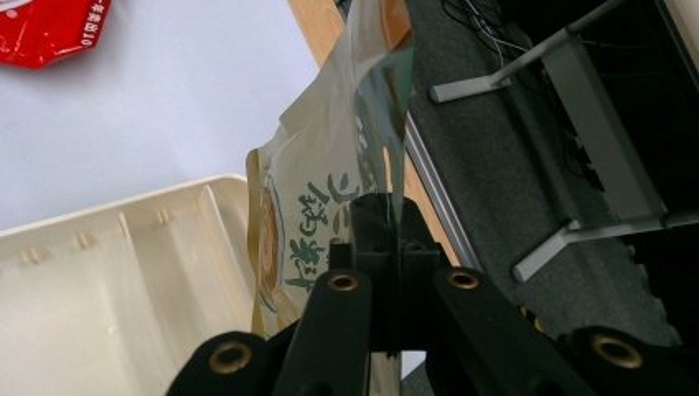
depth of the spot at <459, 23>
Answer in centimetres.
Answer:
Around 163 centimetres
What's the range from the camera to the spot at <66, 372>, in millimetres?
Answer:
Around 221 millimetres
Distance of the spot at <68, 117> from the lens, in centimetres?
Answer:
Around 26 centimetres
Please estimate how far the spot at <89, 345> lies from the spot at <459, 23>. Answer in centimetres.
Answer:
Around 180 centimetres
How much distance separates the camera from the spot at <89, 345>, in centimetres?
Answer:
Around 23 centimetres
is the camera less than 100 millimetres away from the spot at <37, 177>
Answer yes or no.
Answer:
No
